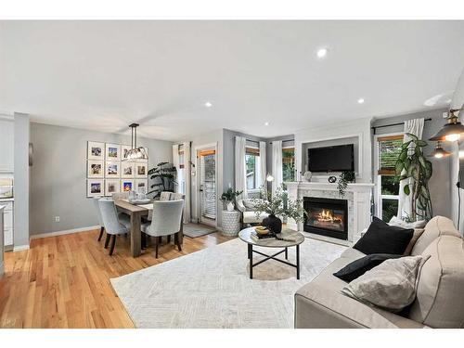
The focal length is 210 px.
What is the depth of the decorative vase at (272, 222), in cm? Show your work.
Opposite edges: (262, 219), (281, 231)
Actual span ≈ 29.9 cm
Apparent span = √((281 − 262)² + (231 − 219)²) = 22 px
Distance = focal length × actual span / apparent span = 210 × 29.9 / 22 = 285.4 cm
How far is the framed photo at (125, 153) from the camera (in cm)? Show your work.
Opposite edges: (124, 144), (124, 159)
Actual span ≈ 38.7 cm
Apparent span = 159 − 144 = 15 px
Distance = focal length × actual span / apparent span = 210 × 38.7 / 15 = 541.8 cm
